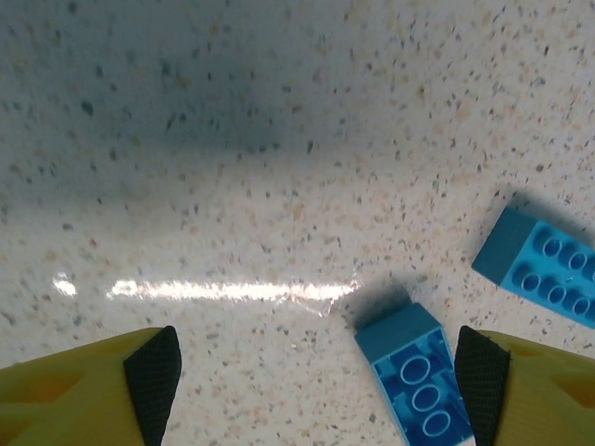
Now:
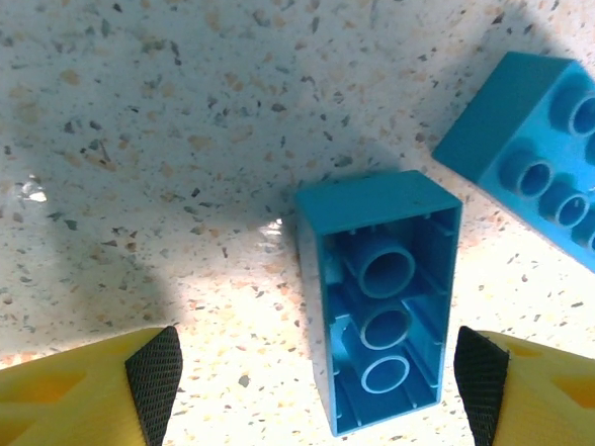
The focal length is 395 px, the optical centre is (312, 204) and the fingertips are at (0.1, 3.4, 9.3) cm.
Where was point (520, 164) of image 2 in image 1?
[521, 275]
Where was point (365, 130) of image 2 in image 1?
[433, 261]
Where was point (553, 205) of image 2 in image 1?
[545, 293]
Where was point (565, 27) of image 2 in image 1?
[535, 188]
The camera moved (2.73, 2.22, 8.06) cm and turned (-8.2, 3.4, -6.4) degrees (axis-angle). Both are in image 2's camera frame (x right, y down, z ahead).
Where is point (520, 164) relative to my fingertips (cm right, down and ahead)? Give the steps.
Match in image 1: (521, 275)
Lens distortion: small
Without the rotation = (521, 275) rotated by (8.2, -3.4, 6.4) degrees = (483, 237)
Shift in y = 237 - 164 = 73 px
Pixels from centre = 237 - 204 = 33 px
Depth = (focal length * move down - pixels from centre * move ahead) / shift = (395 * 2.22 - 33 * 8.06) / 73 = (876.9 - 265.98) / 73 = 610.92 / 73 = 8.4 cm
Right of the camera = (x - centre x) * depth / focal length = (520 - 312) * 8.4 / 395 = 4.4 cm
Down from the camera = (y - centre y) * depth / focal length = (164 - 204) * 8.4 / 395 = -0.9 cm
Offset = (right, down, depth) - fingertips = (4.4, -0.9, 8.4) - (0.1, 3.4, 9.3) = (4.3, -4.3, -0.9) cm
Between the fingers? no
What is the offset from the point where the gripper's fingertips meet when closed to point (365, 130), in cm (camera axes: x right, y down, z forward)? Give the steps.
Match in image 1: (433, 261)
Lens distortion: small
Without the rotation = (433, 261) rotated by (8.2, -3.4, 6.4) degrees = (403, 215)
Shift in y = 215 - 130 = 85 px
Pixels from centre = 215 - 204 = 11 px
Depth = (focal length * move down - pixels from centre * move ahead) / shift = (395 * 2.22 - 11 * 8.06) / 85 = (876.9 - 88.66) / 85 = 788.24 / 85 = 9.3 cm
Right of the camera = (x - centre x) * depth / focal length = (365 - 312) * 9.3 / 395 = 1.2 cm
Down from the camera = (y - centre y) * depth / focal length = (130 - 204) * 9.3 / 395 = -1.7 cm
Offset = (right, down, depth) - fingertips = (1.2, -1.7, 9.3) - (0.1, 3.4, 9.3) = (1.1, -5.1, 0.0) cm
Between the fingers? no
